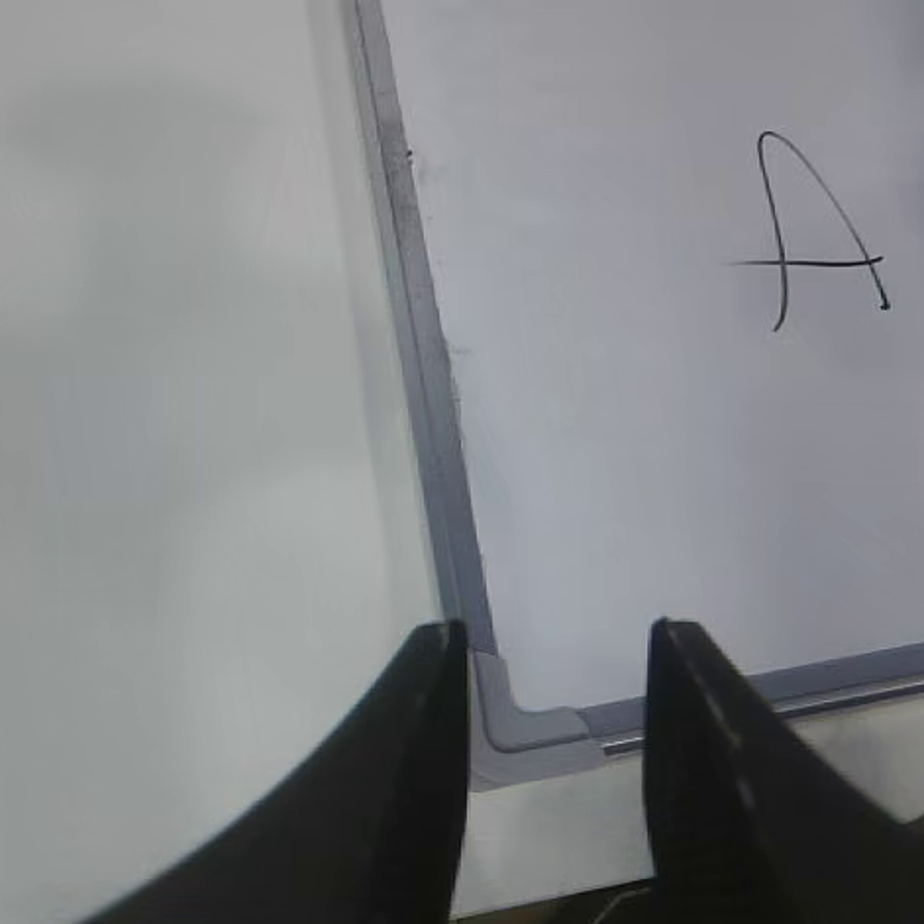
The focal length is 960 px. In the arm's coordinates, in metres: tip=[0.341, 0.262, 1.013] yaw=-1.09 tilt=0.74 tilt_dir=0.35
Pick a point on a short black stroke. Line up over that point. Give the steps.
Short black stroke: at (783, 263)
Spot straight below the gripper: (473, 767)
Gap right in the image ≈ 0.121 m
Gap up in the image ≈ 0.200 m
Image right, in the arm's axes = (cos(yaw), sin(yaw)) = (cos(-1.09), sin(-1.09)) = (0.462, -0.887)
Image up, in the arm's axes = (-sin(yaw), cos(yaw)) = (0.887, 0.462)
Move = gap right · image right + gap up · image up = 0.121 · (0.462, -0.887) + 0.200 · (0.887, 0.462) = (0.233, -0.015) m
Goal = tip + move = (0.341, 0.262) + (0.233, -0.015) = (0.574, 0.247) m
Length of the move = √(0.233² + (-0.015)²) = 0.233 m
Lined up to begin with (within 0.02 m)? 0.233 ≥ 0.02, so no
